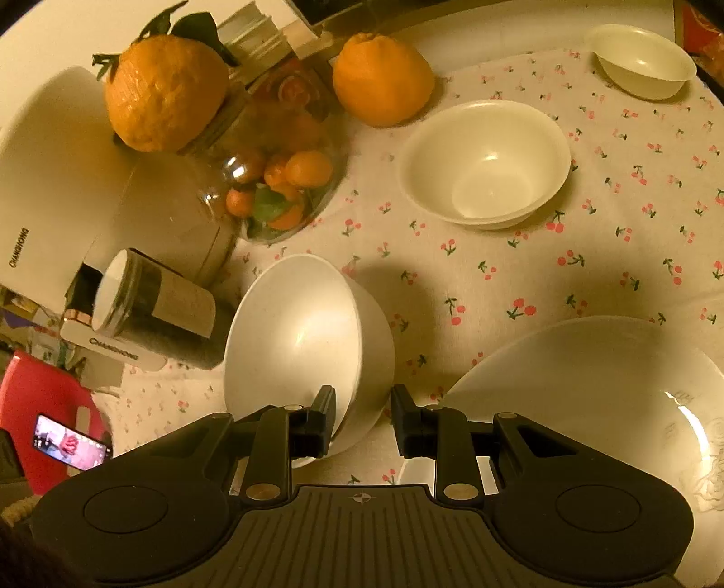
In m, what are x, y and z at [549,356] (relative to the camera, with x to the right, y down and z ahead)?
(0.089, 0.021, 0.144)

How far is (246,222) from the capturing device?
320 millimetres

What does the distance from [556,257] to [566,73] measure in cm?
22.1

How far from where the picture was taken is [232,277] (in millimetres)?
320

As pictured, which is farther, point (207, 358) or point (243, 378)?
point (207, 358)

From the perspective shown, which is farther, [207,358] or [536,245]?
[207,358]

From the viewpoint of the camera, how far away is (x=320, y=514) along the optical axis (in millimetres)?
51

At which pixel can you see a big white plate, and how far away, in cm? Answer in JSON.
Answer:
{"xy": [588, 385], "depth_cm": 14.0}

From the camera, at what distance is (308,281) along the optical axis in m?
0.17

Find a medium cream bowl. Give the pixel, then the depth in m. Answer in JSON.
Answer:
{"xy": [484, 163], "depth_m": 0.228}

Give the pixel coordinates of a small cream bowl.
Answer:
(643, 59)

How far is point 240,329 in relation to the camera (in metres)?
0.18

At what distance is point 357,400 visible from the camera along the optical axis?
123 mm

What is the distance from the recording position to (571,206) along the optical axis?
188 millimetres

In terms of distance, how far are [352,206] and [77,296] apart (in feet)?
0.85

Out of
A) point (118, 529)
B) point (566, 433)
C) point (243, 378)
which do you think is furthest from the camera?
point (243, 378)

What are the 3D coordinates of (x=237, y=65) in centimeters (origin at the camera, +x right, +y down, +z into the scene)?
(-11.1, -21.8, 22.6)

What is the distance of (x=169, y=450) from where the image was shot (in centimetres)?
6.6

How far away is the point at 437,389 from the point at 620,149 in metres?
0.23
